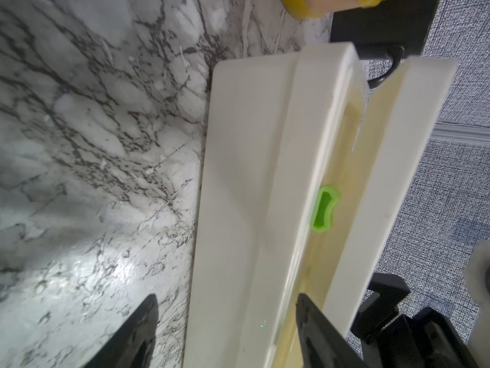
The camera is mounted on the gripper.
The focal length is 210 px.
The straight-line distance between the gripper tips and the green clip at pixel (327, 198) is 3 inches.
